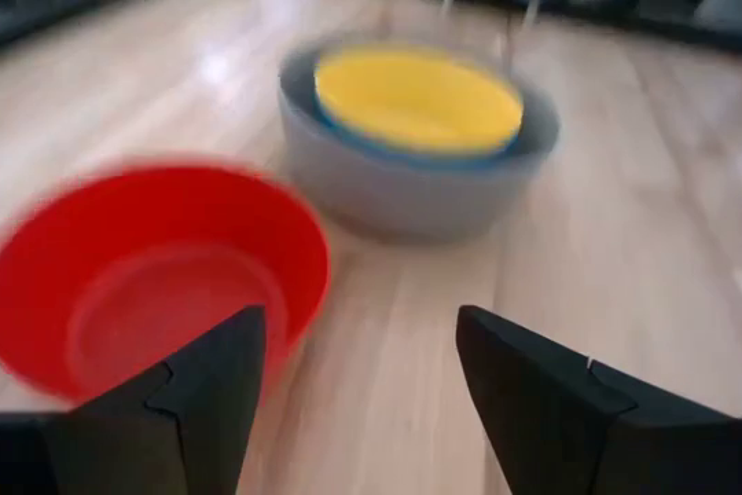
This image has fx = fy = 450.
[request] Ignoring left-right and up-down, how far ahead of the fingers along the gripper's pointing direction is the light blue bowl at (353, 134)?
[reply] Around 13.6 cm to go.
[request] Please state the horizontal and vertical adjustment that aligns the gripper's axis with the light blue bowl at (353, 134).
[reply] Go 0.5 cm right and 3.4 cm up.
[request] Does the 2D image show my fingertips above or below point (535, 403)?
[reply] The fingertips appear above point (535, 403) in the 2D image.
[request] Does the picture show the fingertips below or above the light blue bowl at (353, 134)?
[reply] The fingertips appear below the light blue bowl at (353, 134) in the picture.
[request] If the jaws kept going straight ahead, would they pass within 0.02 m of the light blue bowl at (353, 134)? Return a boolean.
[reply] false
